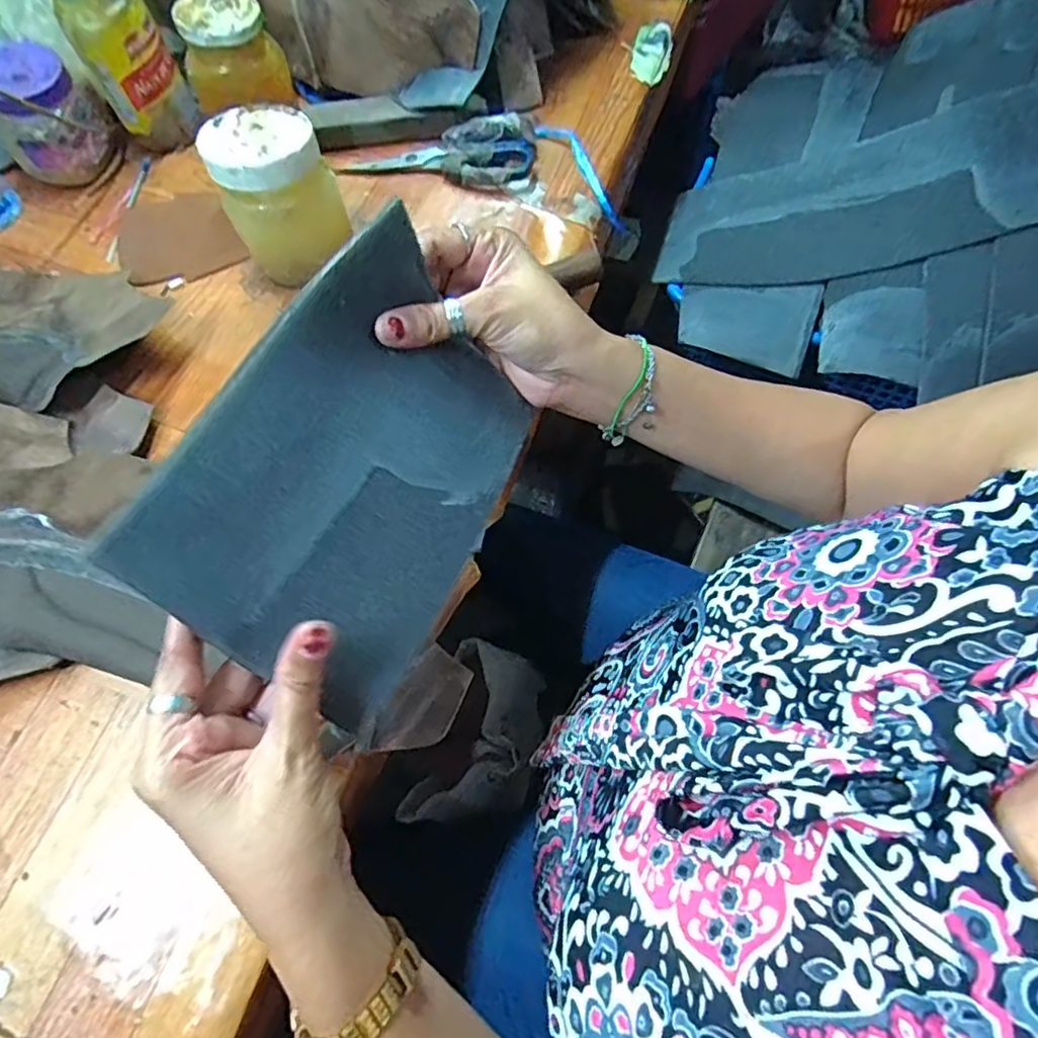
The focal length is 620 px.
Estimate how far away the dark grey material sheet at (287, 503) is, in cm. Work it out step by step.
Endpoints: (402, 201), (134, 591)
Actual size ≈ 22.3 cm
Size in the image = √((402 − 134)² + (591 − 201)²) = 473 px
Distance = focal length × actual size / size in the image = 620 × 22.3 / 473 = 29.2 cm
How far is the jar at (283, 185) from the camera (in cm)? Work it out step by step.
Endpoints: (228, 109), (307, 282)
Actual size ≈ 14.8 cm
Size in the image = √((307 − 228)² + (282 − 109)²) = 190 px
Distance = focal length × actual size / size in the image = 620 × 14.8 / 190 = 48.3 cm
